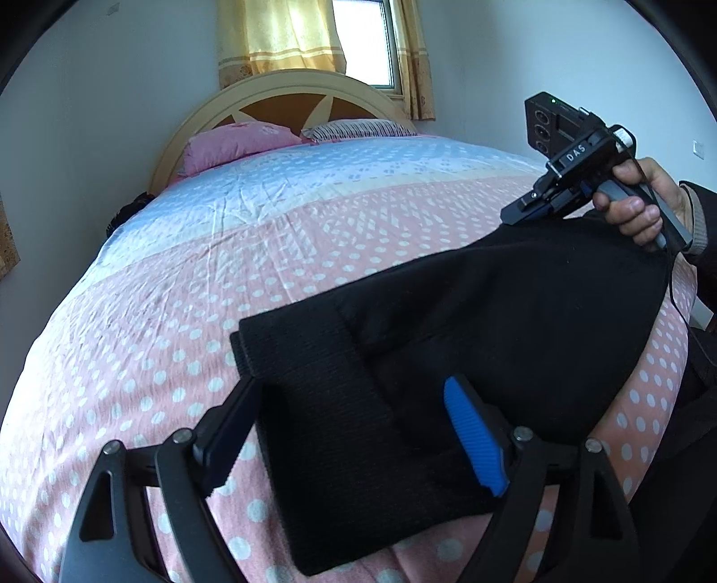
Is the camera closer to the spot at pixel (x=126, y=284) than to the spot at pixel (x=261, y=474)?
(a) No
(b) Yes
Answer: (a) No
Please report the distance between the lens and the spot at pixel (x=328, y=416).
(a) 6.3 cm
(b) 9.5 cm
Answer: (b) 9.5 cm
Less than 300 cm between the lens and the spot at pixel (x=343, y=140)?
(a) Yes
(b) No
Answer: (a) Yes
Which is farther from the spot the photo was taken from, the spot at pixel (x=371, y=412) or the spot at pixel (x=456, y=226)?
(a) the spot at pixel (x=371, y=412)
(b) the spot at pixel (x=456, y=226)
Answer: (b) the spot at pixel (x=456, y=226)
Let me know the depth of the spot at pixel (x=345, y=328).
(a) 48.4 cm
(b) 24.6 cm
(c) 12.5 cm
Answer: (c) 12.5 cm
